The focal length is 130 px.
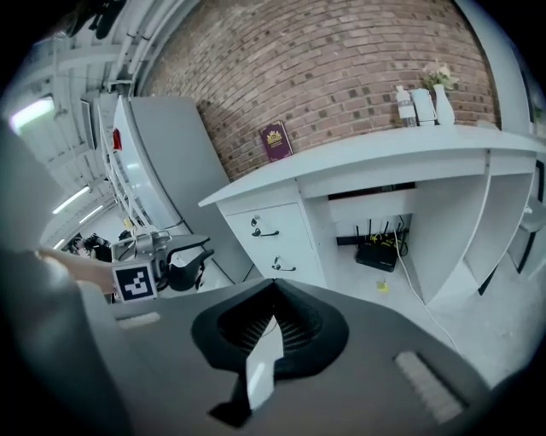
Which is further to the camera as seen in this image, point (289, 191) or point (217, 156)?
point (217, 156)

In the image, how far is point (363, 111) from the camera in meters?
0.484

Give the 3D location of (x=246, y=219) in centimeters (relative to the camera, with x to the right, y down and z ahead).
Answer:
(-10.2, 1.6, 44.6)

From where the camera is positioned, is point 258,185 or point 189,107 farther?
point 189,107

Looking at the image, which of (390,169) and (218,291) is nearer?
(218,291)

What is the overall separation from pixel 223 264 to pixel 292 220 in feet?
2.264

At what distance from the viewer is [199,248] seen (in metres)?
0.698

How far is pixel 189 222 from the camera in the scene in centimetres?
66.8

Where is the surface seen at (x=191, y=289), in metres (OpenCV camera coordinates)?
(-0.133, 0.120, 0.167)

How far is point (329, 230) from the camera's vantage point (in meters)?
0.631

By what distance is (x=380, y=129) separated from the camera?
492mm

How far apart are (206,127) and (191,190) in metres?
0.597

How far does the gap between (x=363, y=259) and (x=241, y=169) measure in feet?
3.544

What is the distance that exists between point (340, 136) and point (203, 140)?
0.910 metres

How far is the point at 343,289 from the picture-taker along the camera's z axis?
24.64 inches

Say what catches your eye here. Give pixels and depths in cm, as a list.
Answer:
- router [379, 253]: 67.0 cm

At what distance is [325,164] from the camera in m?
0.197

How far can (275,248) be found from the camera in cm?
46.8
